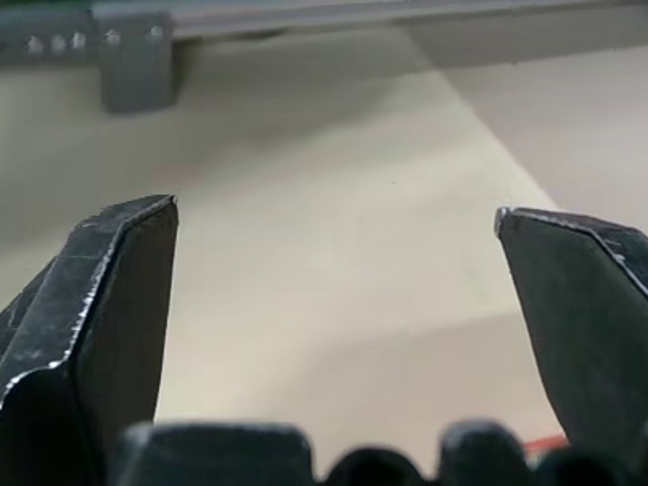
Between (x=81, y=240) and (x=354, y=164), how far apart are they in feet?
1.004

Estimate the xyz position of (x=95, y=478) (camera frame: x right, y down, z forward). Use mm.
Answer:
(-24, 24, 67)

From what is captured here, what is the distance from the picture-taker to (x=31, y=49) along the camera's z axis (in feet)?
0.970

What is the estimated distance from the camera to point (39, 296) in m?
0.065

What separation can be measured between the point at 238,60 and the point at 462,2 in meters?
0.146

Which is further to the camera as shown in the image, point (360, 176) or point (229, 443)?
point (360, 176)

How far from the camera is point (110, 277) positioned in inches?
2.68

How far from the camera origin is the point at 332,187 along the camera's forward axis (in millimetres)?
358

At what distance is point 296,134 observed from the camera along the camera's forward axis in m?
0.378

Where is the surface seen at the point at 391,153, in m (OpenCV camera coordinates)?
(0.041, -0.055, 0.383)

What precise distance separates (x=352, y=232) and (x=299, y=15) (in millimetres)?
126

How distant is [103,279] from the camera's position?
6.8cm

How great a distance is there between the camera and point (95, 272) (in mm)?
68

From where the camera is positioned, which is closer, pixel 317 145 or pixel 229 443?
pixel 229 443

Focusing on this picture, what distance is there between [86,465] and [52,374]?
1.2 centimetres

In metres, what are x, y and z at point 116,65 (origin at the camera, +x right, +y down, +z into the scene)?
(-0.111, -0.095, 0.327)

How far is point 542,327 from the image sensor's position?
3.70 inches

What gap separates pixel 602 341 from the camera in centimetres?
7.7

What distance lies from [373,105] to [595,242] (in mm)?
340
